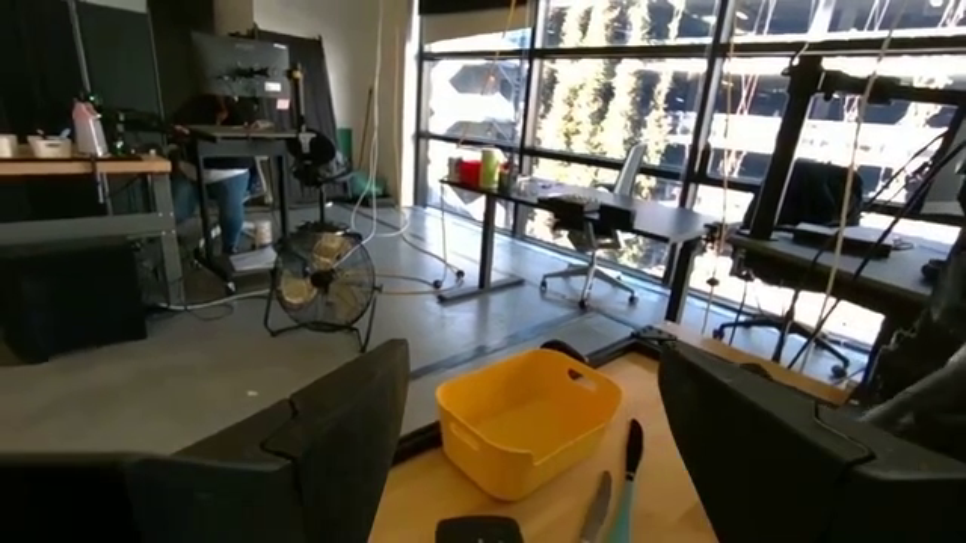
The teal-handled knife near column 636, row 435 has a depth from the camera of 25.1 inches.
The orange container near column 529, row 409 is roughly 6.1 inches across.
The straight-line distance between the teal-handled knife near column 636, row 435 and the orange container near column 529, row 409 is 5.6 inches.
